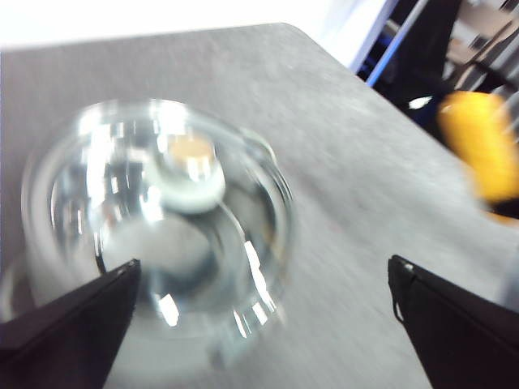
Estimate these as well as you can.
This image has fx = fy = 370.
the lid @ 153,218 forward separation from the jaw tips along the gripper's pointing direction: 24.0 centimeters.
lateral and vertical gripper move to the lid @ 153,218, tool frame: Left: 11.8 centimeters; down: 8.7 centimeters.
